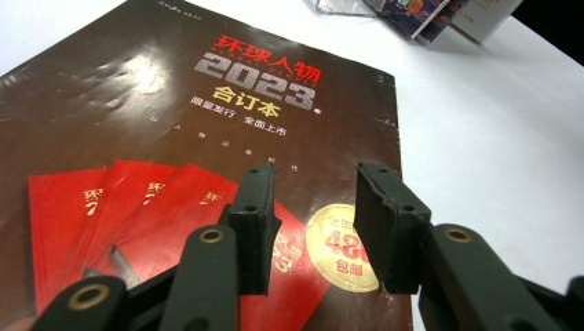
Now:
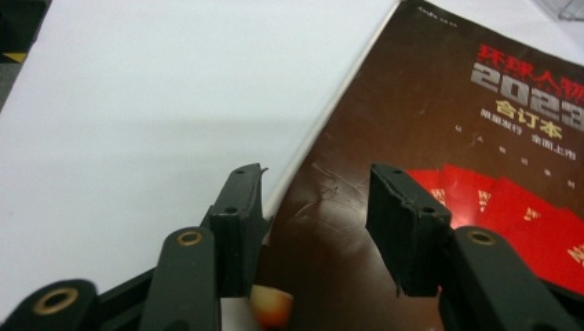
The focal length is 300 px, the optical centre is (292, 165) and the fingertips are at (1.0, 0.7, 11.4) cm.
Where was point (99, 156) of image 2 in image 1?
out of view
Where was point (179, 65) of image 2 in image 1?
out of view
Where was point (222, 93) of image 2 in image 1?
out of view
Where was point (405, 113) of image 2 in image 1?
[87, 109]
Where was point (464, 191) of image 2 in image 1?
[131, 185]
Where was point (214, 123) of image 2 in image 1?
out of view
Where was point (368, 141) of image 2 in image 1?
[9, 144]
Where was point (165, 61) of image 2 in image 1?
out of view
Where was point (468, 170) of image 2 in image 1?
[147, 162]
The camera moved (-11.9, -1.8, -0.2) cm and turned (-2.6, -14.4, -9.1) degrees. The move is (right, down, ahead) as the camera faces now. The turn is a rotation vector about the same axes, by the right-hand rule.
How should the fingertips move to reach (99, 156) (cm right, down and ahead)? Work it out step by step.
Match in image 1: out of view, so can't triangulate
Depth ≈ 12.8 cm
Right of the camera = (x - centre x) * depth / focal length = (99 - 292) * 12.8 / 300 = -8.2 cm
Down from the camera = (y - centre y) * depth / focal length = (156 - 165) * 12.8 / 300 = -0.4 cm
From the fingertips = (right, down, depth) - fingertips = (-8.2, -0.4, 12.8) - (1.0, 0.7, 11.4) = (-9.2, -1.1, 1.4) cm
Would the fingertips close on that exact spot? no
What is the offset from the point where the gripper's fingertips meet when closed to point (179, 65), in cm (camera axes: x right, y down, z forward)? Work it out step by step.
Match in image 1: out of view, so can't triangulate
Depth ≈ 16.3 cm
Right of the camera = (x - centre x) * depth / focal length = (179 - 292) * 16.3 / 300 = -6.1 cm
Down from the camera = (y - centre y) * depth / focal length = (65 - 165) * 16.3 / 300 = -5.4 cm
From the fingertips = (right, down, depth) - fingertips = (-6.1, -5.4, 16.3) - (1.0, 0.7, 11.4) = (-7.1, -6.1, 4.9) cm
Would the fingertips close on that exact spot? no
